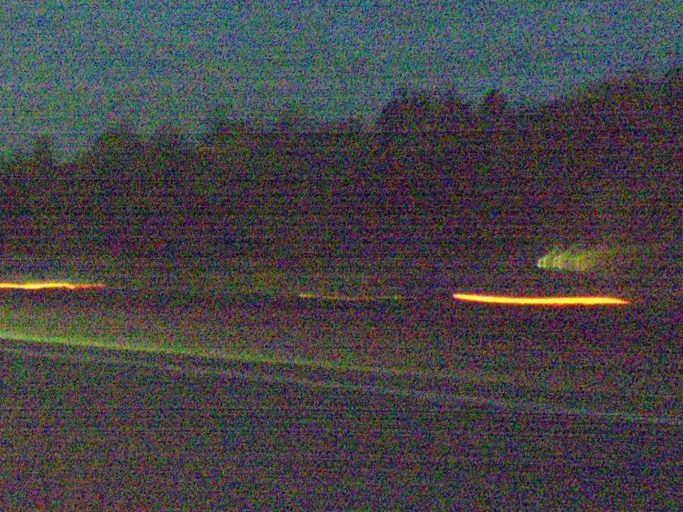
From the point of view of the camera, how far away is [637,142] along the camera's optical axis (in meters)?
39.7

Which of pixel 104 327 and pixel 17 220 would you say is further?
pixel 17 220

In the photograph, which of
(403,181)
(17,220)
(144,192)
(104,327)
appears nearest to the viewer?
(104,327)

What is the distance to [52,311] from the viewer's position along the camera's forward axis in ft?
44.9

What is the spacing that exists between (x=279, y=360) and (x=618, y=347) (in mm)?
4139

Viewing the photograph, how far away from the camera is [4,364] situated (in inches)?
424

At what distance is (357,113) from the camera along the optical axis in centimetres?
5641

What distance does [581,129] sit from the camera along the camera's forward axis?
3909 centimetres

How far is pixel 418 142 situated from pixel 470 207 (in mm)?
3999

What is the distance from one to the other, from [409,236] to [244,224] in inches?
348

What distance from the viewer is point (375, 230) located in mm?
41735

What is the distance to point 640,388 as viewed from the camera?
9033mm

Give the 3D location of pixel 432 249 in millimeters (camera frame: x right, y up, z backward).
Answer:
(3962, 295, -38277)

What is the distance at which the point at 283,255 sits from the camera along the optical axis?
1594 inches

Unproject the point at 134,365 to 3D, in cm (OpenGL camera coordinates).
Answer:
(-285, -149, -1075)

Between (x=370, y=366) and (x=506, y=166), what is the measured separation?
26914 millimetres

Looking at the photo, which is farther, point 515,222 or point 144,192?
point 144,192

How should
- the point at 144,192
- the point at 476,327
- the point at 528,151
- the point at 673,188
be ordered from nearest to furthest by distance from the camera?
the point at 476,327 < the point at 673,188 < the point at 528,151 < the point at 144,192

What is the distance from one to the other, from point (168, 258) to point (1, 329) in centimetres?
3135

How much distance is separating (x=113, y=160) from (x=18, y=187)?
7.46 meters

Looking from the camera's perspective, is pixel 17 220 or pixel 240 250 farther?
pixel 17 220

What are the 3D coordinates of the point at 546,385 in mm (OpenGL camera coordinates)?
(2149, -1371, -9417)

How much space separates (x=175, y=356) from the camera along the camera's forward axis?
11.9 metres
